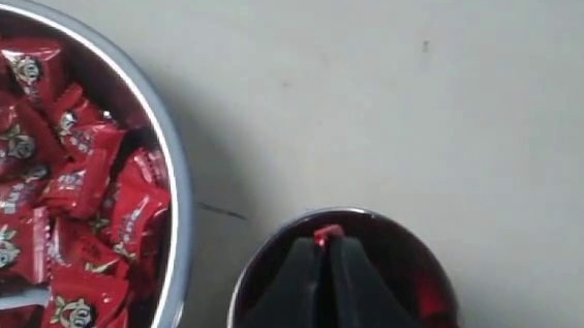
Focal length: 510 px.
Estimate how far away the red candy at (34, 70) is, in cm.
22.0
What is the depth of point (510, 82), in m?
0.280
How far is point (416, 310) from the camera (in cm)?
15.8
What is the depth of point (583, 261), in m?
0.240
